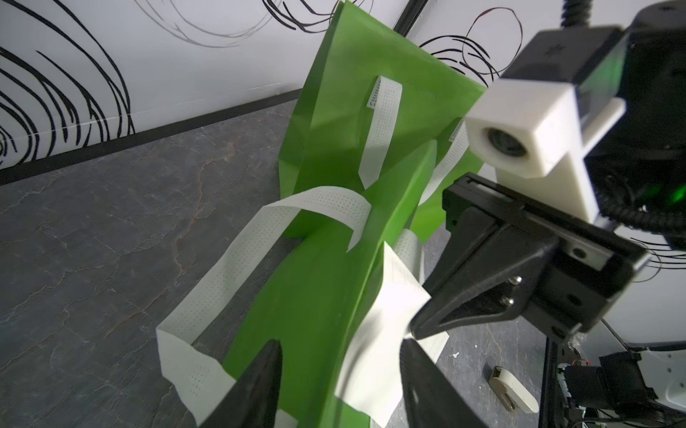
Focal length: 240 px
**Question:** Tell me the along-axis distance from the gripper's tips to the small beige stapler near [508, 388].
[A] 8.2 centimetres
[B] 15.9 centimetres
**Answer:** B

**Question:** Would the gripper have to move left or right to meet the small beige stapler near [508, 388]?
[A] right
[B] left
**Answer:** A

